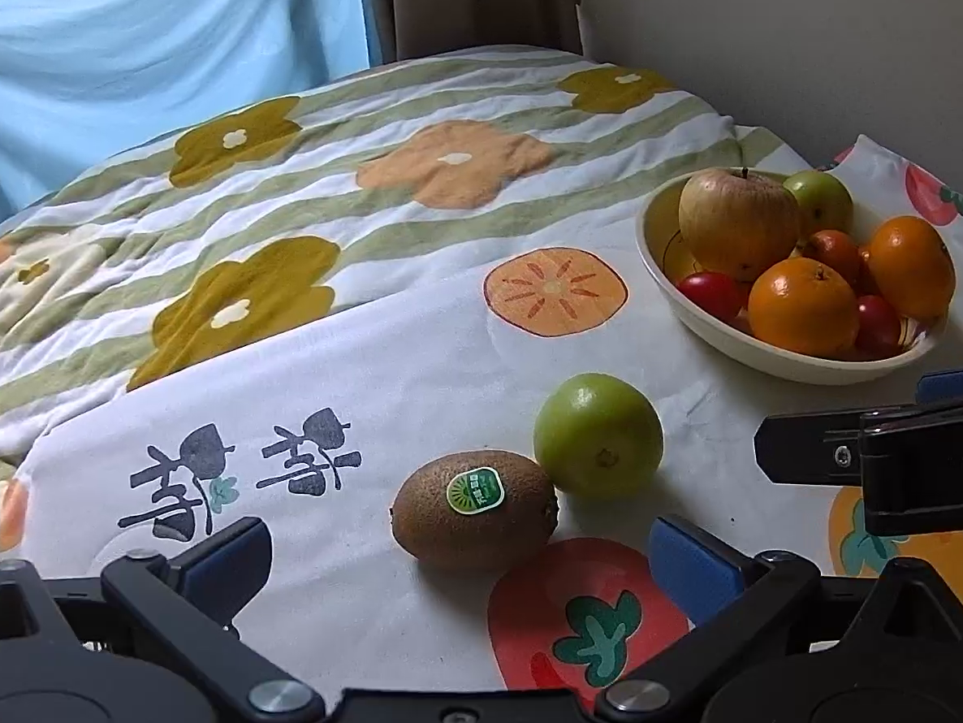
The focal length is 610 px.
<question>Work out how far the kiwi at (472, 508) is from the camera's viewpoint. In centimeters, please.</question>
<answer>around 22.0 cm</answer>
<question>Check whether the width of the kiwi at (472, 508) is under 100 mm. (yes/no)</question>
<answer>yes</answer>
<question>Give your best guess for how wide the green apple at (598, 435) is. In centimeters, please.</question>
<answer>around 5.3 cm</answer>
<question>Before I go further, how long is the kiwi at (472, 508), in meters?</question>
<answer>around 0.065 m</answer>
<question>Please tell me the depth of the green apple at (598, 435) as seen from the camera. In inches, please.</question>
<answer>around 9.0 in</answer>
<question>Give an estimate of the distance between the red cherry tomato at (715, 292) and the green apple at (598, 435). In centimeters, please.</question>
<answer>around 13.0 cm</answer>
